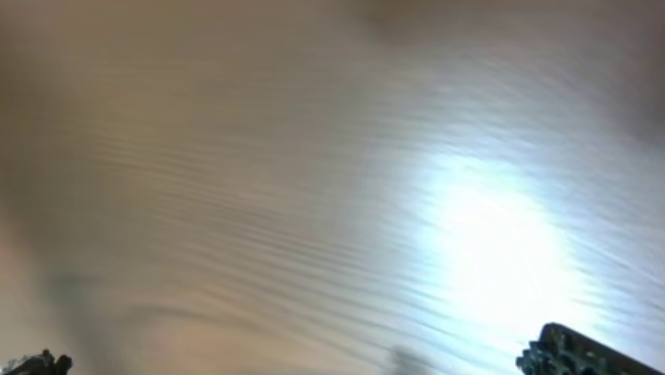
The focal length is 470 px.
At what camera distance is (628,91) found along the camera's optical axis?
127 millimetres

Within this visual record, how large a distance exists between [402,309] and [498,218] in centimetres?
5.5

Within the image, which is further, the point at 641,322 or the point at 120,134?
the point at 120,134

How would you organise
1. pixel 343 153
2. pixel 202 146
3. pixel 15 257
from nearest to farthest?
pixel 343 153
pixel 202 146
pixel 15 257

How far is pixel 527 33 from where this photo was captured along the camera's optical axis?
0.432ft

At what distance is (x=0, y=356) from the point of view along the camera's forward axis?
0.452 metres

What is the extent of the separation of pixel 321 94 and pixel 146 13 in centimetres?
8.5

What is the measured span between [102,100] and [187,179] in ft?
0.196

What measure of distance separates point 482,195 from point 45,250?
299 mm

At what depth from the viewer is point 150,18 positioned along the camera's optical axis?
7.36 inches

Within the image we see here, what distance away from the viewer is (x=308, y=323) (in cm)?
21.3

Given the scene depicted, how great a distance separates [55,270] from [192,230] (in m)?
0.162

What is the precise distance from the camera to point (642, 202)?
5.30 inches

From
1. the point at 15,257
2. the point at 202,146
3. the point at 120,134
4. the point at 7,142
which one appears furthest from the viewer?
the point at 15,257

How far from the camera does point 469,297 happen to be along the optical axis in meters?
0.170

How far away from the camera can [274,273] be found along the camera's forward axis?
0.210m

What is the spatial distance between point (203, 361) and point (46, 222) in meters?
0.142

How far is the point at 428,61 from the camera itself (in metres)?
0.145

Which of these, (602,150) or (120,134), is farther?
(120,134)

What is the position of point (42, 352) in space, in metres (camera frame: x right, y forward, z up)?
(-0.263, 0.389, -0.149)

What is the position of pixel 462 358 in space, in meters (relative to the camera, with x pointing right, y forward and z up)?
(0.049, 0.181, -0.065)

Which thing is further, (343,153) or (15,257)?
(15,257)

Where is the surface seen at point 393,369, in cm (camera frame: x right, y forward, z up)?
(2.6, 20.0, -7.8)
